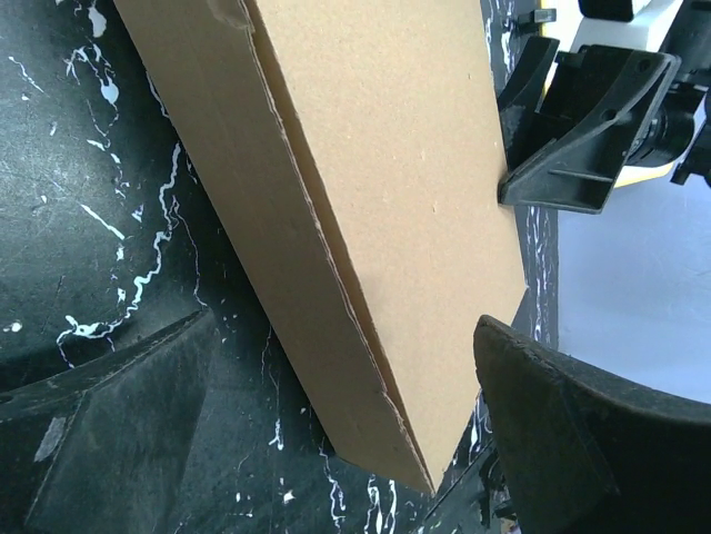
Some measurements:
**Question:** From this vantage point, how far off is the point at (682, 132)?
**Answer:** 12.8 in

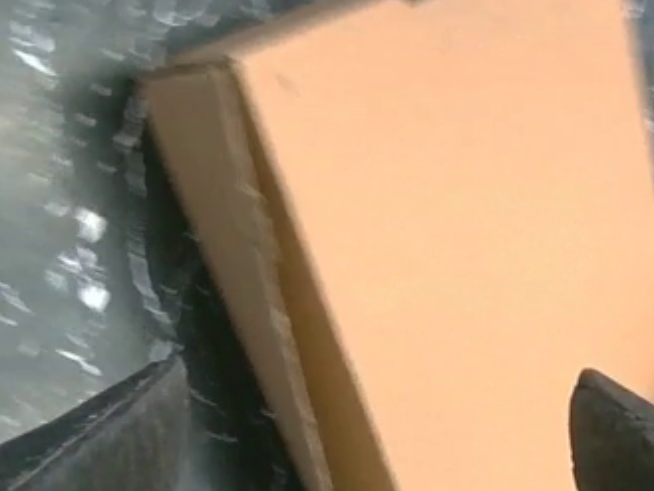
**Question:** From this vantage point, how far off is the point at (257, 219)?
**Answer:** 8.6 in

